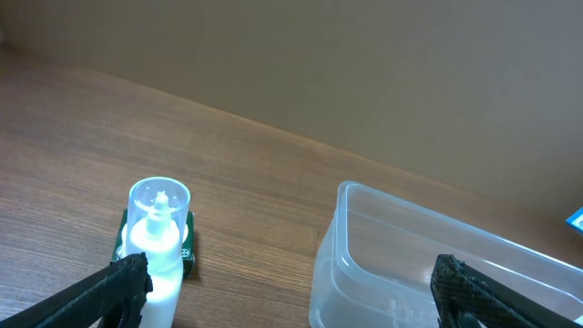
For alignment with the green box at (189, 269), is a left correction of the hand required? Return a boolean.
True
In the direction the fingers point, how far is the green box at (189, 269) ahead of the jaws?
Roughly 0.126 metres
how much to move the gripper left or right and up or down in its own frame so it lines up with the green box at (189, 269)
Left: 0.092 metres and down: 0.130 metres
